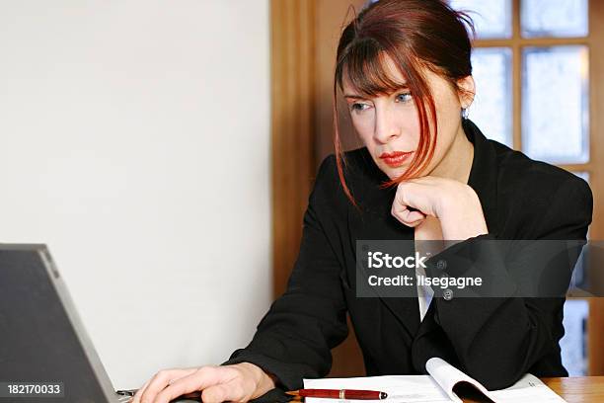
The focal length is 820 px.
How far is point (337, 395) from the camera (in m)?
1.095
